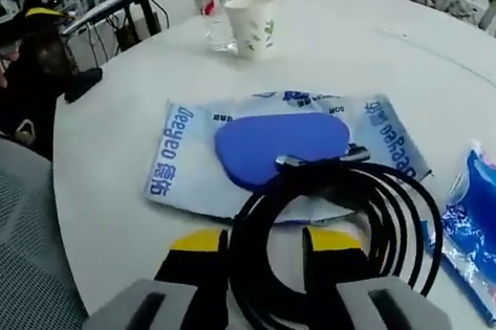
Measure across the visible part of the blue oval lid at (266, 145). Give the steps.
True span ≈ 10.4 cm
Edges: (221, 163), (337, 118)
Span in the image = √((337 − 221)² + (163 − 118)²) = 124 px
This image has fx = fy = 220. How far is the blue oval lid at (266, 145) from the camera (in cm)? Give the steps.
Distance = focal length × true span ÷ span in the image = 220 × 10.4 ÷ 124 = 18.5 cm
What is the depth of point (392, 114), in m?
0.171
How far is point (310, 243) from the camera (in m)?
0.091
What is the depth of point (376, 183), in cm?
13.0
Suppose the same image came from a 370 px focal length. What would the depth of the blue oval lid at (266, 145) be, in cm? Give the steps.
Distance = focal length × true span ÷ span in the image = 370 × 10.4 ÷ 124 = 31.0 cm
